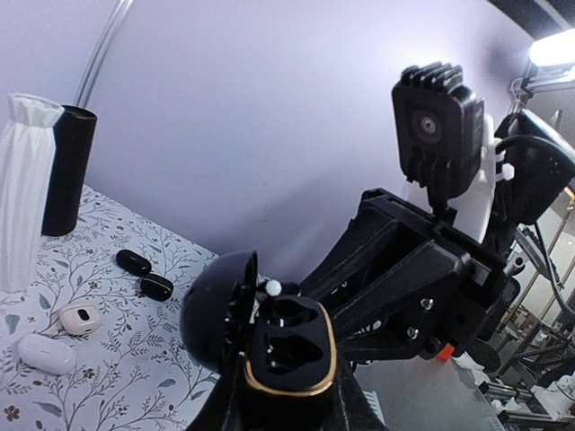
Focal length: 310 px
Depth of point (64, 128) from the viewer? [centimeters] 37.4 cm
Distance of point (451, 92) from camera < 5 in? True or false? true
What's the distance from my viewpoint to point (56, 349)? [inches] 9.3 in
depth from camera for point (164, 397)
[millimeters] 286 mm
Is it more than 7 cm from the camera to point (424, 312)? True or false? true
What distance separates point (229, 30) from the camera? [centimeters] 61.6 cm
